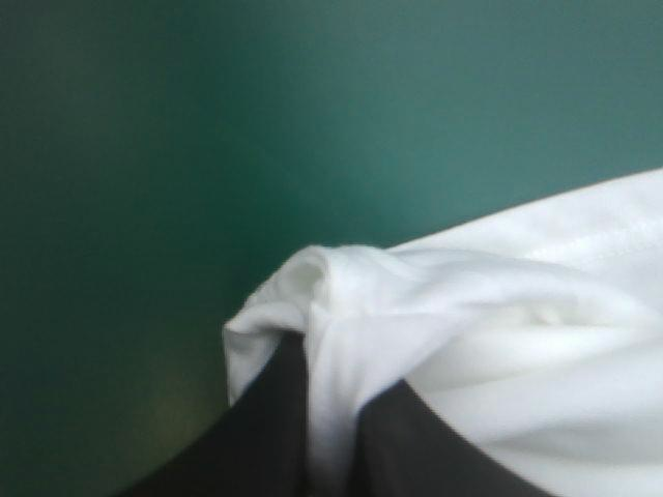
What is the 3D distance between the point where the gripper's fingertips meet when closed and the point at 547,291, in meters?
0.066

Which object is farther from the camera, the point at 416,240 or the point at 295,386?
the point at 416,240

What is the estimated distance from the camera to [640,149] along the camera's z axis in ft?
0.499

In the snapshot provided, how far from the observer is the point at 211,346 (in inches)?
6.40

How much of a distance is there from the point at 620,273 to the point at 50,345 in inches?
7.01

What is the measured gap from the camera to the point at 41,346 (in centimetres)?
16.9

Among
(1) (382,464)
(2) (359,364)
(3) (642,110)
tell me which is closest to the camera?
(1) (382,464)

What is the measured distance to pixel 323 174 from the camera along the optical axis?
6.33 inches

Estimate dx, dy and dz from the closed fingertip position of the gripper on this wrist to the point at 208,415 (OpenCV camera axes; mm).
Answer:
(-39, 29, 43)

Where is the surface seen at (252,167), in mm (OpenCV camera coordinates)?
(-24, -18, 163)

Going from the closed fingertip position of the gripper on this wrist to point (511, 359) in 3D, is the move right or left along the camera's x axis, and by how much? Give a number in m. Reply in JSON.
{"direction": "right", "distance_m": 0.051}

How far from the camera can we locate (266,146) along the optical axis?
16.3 centimetres

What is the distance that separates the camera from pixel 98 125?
169 mm

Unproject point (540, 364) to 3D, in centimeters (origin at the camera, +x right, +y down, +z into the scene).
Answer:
(6.1, 4.1, 14.9)

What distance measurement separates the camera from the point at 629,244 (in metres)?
0.151

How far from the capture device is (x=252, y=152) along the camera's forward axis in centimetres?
16.3

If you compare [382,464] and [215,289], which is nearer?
[382,464]

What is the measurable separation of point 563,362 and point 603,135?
6.9cm

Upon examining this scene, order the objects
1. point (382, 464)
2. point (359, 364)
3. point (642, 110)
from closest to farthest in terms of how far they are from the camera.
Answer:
point (382, 464) < point (359, 364) < point (642, 110)

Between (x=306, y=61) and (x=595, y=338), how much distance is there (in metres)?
0.121

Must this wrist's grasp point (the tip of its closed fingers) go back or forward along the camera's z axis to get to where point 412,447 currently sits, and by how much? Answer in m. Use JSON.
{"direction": "back", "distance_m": 0.051}

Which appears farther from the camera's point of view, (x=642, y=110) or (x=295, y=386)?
(x=642, y=110)

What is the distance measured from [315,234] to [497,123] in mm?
66

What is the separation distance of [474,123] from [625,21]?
52 mm

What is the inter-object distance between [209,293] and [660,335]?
13.4 cm

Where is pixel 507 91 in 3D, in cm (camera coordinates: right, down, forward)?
(5.5, -4.0, 15.8)

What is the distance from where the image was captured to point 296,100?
162 mm
